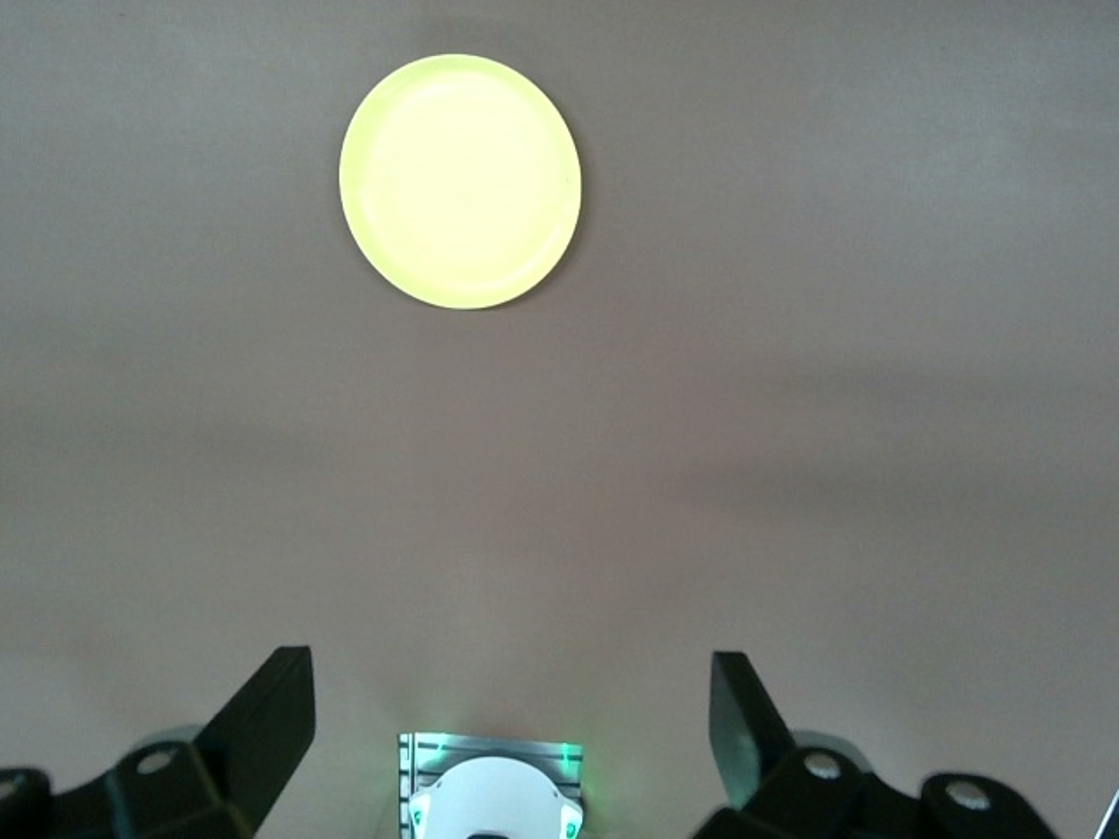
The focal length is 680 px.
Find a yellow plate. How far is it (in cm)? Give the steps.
Pixel: (460, 180)
Edges: (348, 126), (571, 237)
Apparent span = √((571 - 348)² + (237 - 126)²) = 249 px
Physical span ≈ 18.5 cm
Distance from the camera = focal length × physical span / apparent span = 680 × 18.5 / 249 = 50.5 cm
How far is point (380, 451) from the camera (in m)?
0.60
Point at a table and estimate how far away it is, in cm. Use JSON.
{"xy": [511, 673], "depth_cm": 68.0}
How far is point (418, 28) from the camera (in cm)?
49.4
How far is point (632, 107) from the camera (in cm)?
50.8
